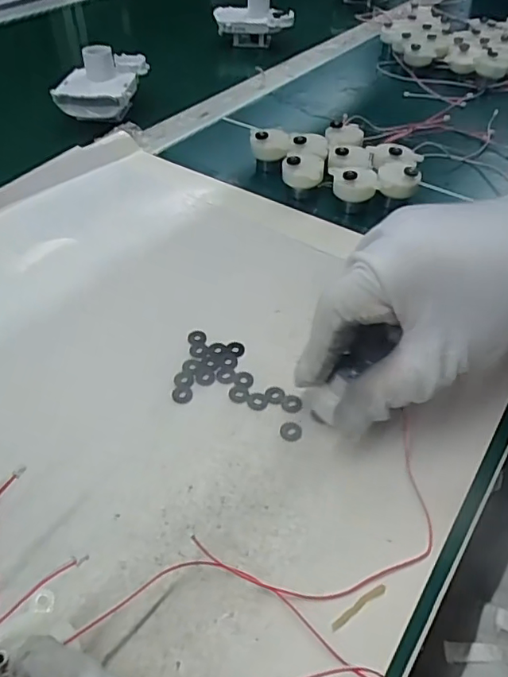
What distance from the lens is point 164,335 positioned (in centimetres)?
31.7

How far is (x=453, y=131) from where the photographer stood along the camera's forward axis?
0.493 metres

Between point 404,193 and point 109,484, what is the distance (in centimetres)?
29.3

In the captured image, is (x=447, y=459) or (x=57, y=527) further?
(x=447, y=459)

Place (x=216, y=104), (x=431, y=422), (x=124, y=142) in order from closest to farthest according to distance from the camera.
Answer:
(x=431, y=422)
(x=124, y=142)
(x=216, y=104)

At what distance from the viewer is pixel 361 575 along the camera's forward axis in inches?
8.62

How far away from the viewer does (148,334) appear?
12.55 inches

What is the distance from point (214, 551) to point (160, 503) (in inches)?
1.32

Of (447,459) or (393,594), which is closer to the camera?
(393,594)

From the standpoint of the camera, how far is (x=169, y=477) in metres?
0.247

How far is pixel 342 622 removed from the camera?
8.14 inches

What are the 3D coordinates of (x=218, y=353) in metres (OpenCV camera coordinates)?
(-0.020, 0.008, 0.300)

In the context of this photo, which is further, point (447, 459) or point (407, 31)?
point (407, 31)

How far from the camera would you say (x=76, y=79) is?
0.501 metres

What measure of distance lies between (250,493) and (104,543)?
6.7cm

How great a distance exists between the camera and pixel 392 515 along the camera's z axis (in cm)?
23.5

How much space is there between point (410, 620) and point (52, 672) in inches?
5.19

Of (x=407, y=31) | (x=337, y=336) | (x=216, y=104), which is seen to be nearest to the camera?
(x=337, y=336)

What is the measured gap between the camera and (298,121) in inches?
20.52

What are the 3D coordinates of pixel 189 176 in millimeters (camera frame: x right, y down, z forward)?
(-54, -135, 439)

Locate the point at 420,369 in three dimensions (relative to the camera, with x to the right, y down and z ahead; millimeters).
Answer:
(73, 13, 229)

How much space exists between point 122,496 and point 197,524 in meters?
0.037

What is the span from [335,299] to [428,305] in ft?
0.131
